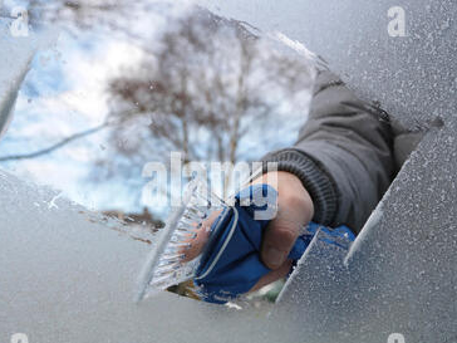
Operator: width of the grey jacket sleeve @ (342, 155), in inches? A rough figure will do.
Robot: About 7 inches across.
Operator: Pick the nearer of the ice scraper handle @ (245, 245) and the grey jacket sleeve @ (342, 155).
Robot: Going with the ice scraper handle.
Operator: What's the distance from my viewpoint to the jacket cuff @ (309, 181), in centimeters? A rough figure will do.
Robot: It's roughly 69 centimeters from the lens.
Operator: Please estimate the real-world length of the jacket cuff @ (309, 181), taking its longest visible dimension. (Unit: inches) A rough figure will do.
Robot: 4 inches or so.
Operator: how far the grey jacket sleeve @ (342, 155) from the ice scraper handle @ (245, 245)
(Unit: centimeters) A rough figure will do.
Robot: About 21 centimeters, straight-line.
